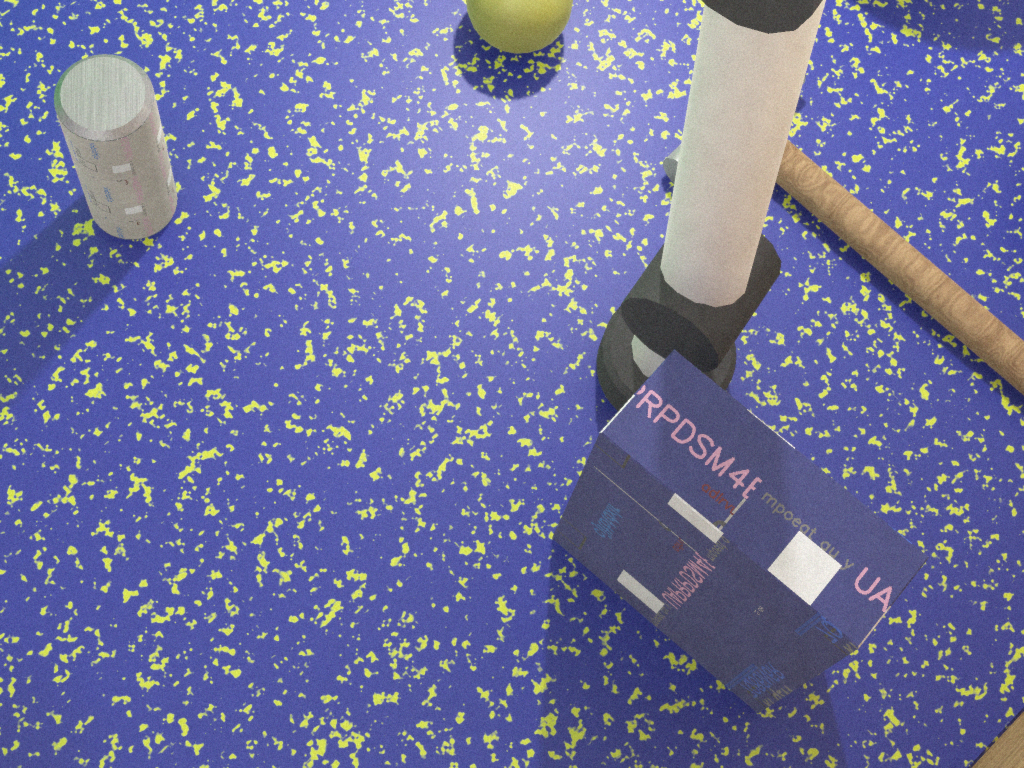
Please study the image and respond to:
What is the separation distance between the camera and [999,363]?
1005mm

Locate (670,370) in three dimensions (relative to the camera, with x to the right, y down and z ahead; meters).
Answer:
(0.076, -0.006, 0.787)

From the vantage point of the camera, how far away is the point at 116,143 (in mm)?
883

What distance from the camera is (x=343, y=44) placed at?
106.0cm

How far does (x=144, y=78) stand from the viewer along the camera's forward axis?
2.920 ft

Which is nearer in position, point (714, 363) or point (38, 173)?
point (714, 363)

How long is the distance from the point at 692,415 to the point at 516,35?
13.72 inches

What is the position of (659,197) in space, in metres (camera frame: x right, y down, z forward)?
(0.094, -0.118, 1.043)

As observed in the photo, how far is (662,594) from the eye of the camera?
0.894 metres

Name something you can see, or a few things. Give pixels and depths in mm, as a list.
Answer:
- box (731, 537): 762 mm

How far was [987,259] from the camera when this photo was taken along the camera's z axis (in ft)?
3.442

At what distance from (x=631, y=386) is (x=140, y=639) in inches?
12.36

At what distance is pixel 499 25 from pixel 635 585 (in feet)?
1.182

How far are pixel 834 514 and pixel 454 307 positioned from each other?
1.044 ft

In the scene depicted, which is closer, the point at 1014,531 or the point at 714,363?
the point at 714,363

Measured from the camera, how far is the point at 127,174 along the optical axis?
91.8 centimetres

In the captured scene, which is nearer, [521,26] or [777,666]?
[777,666]

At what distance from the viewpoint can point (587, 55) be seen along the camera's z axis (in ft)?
3.521
